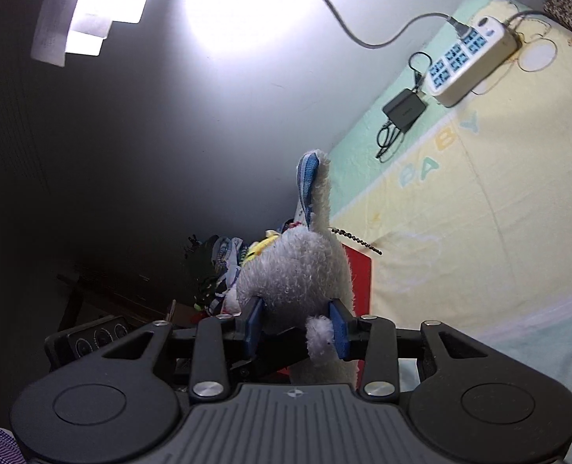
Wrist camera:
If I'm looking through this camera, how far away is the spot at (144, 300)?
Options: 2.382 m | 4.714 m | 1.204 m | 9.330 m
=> 2.382 m
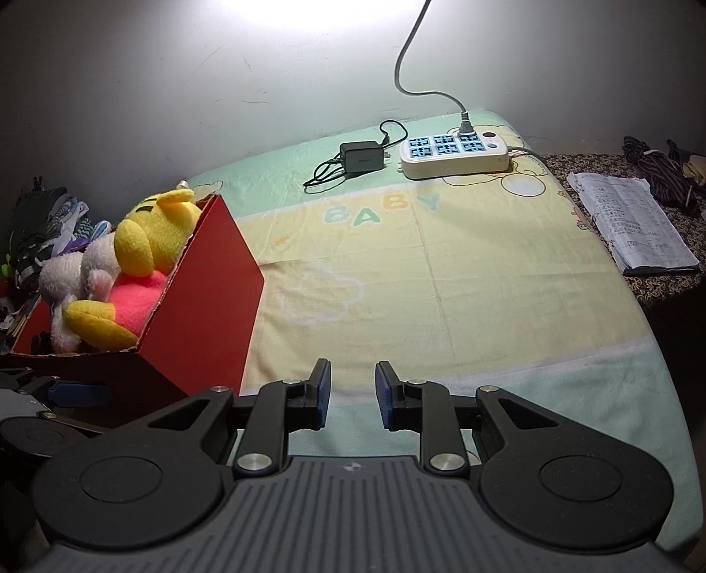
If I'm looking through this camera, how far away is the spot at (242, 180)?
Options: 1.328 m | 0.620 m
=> 0.620 m
